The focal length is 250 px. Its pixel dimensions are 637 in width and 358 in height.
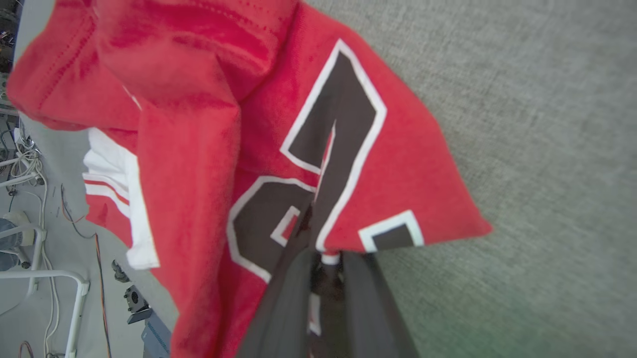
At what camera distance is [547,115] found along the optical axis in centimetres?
6.6

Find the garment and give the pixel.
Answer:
(208,125)

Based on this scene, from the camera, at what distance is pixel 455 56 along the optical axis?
75 mm

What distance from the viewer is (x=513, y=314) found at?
0.234ft

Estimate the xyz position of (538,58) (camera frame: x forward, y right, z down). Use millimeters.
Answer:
(66, 62, -33)

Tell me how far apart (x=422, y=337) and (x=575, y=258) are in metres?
0.05

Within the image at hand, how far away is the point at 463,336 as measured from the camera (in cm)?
7.8

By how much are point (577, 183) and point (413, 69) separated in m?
0.06

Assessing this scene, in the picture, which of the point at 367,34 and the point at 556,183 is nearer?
the point at 556,183

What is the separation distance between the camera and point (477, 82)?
73 millimetres

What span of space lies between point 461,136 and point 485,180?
15 mm

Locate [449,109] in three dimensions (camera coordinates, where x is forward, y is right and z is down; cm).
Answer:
(7.6, 4.1, -2.1)

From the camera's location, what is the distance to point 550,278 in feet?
0.22

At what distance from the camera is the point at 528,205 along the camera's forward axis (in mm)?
69

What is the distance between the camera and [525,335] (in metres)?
0.07

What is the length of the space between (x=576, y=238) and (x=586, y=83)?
4.2 centimetres
